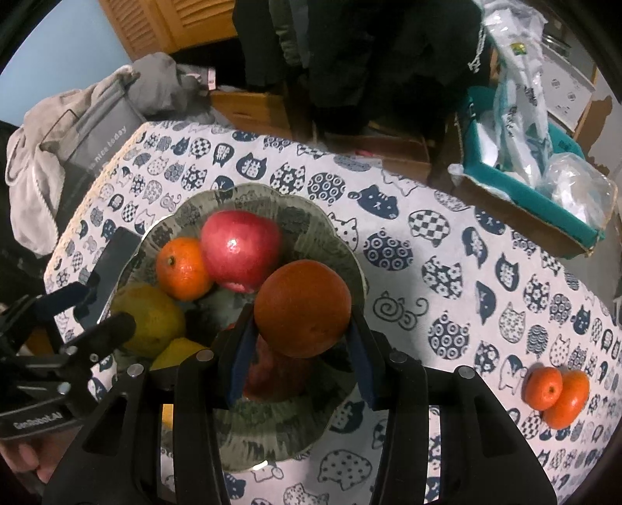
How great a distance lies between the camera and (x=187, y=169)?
290mm

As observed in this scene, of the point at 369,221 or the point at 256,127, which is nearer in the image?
the point at 369,221

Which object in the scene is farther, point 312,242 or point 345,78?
point 345,78

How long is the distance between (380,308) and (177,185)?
291mm

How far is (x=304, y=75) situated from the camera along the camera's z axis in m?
0.40

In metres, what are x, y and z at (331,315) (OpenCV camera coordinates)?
(0.013, 0.027, 0.099)

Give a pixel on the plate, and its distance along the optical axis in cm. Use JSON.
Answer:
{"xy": [334, 248], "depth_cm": 19.7}

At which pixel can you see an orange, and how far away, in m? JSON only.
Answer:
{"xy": [303, 308], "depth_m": 0.097}

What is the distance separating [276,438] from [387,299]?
0.15 metres

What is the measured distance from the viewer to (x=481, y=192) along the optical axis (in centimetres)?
28.2

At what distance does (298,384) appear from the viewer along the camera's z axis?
140 millimetres

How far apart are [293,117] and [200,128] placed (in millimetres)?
415

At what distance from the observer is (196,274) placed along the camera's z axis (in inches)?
7.66

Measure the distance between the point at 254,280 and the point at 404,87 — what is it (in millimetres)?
455

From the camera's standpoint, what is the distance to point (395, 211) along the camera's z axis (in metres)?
0.20

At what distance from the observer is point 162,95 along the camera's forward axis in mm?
495

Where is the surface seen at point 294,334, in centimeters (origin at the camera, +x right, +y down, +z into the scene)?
(-0.2, 3.5, 9.8)

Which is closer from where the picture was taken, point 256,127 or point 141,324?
point 141,324

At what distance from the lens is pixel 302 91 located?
58.6 cm
